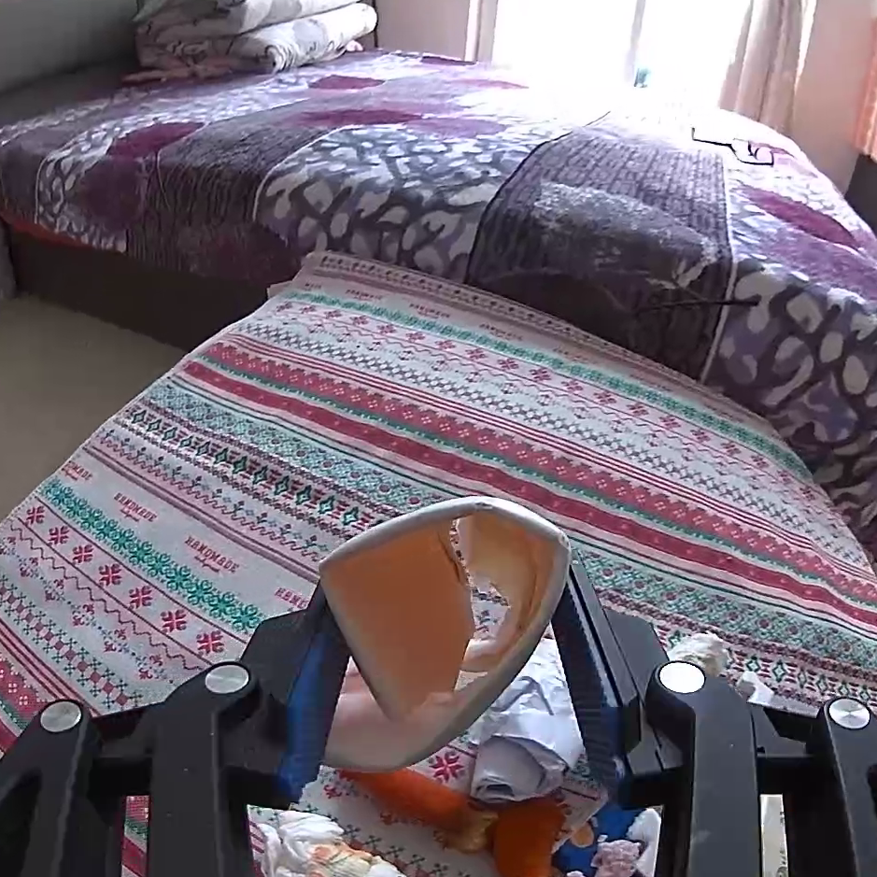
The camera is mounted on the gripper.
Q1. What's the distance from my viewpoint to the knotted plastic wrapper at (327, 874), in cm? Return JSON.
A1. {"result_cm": 17.4}

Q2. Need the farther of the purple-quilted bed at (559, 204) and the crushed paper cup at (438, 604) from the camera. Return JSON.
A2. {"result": "purple-quilted bed"}

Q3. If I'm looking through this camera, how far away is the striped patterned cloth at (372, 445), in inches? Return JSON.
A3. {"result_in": 15.9}

